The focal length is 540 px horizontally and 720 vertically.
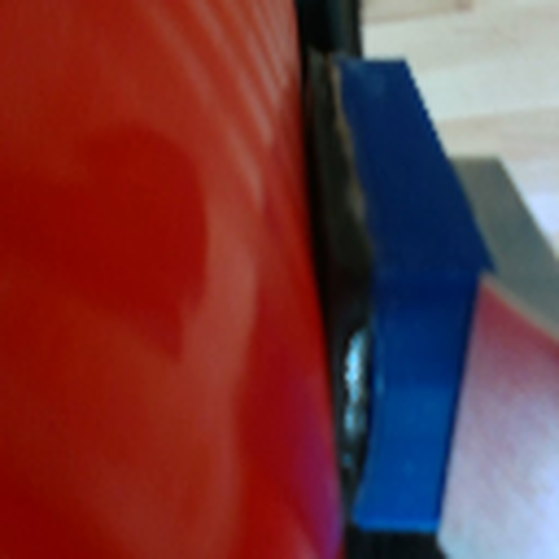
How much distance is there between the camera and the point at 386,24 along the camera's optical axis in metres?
0.432

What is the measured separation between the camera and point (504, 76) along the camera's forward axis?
445 mm

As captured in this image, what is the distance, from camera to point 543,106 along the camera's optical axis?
45.5 centimetres

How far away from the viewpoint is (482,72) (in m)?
0.445

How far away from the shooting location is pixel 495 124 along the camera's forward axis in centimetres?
46.9

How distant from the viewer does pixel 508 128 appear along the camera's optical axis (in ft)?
1.543

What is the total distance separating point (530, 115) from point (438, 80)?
8.3cm

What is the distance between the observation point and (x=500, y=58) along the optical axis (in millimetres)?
437

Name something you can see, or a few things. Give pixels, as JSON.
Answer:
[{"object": "red cup", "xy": [155, 286]}]

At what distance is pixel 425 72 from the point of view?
0.450 meters

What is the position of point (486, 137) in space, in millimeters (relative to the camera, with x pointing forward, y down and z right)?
(477, -92, 181)

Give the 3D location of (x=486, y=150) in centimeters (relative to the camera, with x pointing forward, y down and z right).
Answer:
(48.4, -8.5, 18.4)
